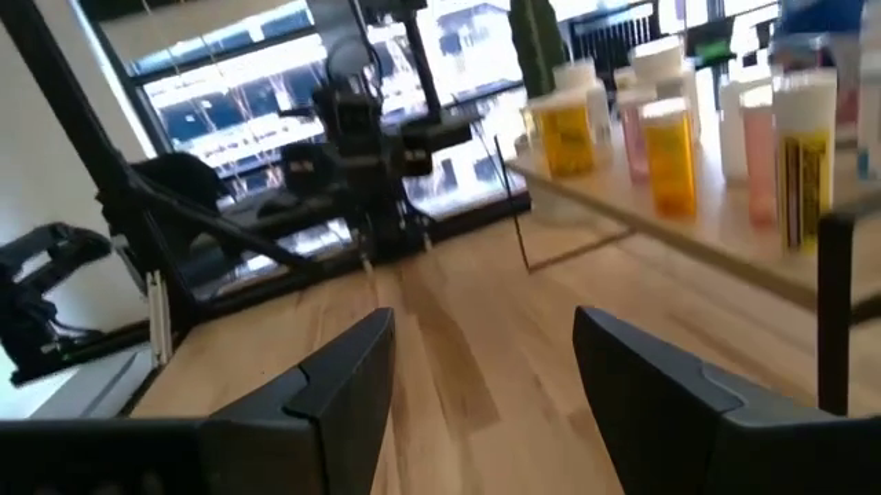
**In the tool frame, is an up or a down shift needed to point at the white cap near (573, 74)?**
up

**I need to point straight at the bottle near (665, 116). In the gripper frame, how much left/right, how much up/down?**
right 0.106 m / up 0.039 m

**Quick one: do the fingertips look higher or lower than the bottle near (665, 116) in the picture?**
lower

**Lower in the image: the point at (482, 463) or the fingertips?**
the point at (482, 463)

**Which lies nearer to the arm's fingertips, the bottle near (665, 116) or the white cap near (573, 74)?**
the bottle

